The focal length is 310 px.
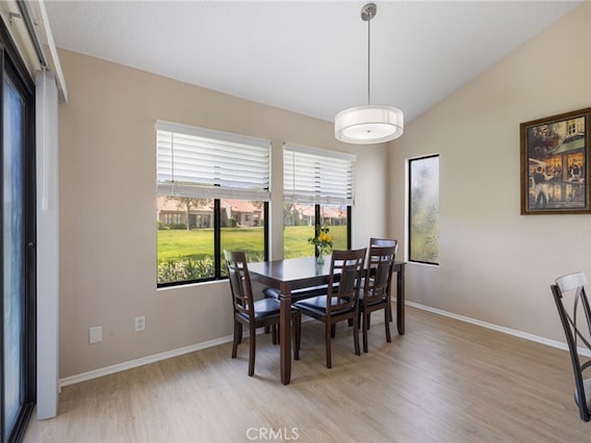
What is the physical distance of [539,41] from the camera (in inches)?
119

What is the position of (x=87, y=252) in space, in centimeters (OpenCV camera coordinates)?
(-166, 25, 253)

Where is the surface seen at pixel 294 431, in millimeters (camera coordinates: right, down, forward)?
(0, 1263, 1849)

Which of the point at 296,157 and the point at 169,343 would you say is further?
the point at 296,157

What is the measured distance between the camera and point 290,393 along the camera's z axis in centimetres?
224

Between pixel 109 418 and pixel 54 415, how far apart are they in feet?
1.18

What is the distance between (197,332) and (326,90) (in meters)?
2.91

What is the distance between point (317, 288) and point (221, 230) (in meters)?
1.22

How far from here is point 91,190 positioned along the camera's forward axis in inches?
100

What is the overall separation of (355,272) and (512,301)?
2.00 meters

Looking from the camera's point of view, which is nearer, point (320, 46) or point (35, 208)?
point (35, 208)

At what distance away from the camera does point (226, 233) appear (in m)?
3.34

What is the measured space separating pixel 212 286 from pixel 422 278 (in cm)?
283

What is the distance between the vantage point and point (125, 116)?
269 cm

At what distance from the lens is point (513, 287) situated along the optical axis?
129 inches

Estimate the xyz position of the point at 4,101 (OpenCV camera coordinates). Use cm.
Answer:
(-156, -65, 172)

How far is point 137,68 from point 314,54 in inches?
62.3

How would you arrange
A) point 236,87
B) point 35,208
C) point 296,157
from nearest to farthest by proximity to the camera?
point 35,208, point 236,87, point 296,157

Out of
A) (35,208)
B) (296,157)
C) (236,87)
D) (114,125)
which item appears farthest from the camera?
(296,157)

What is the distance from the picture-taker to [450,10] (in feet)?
8.48

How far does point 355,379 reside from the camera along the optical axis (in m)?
2.42

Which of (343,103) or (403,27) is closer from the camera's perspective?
(403,27)

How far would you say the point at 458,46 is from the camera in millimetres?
3018
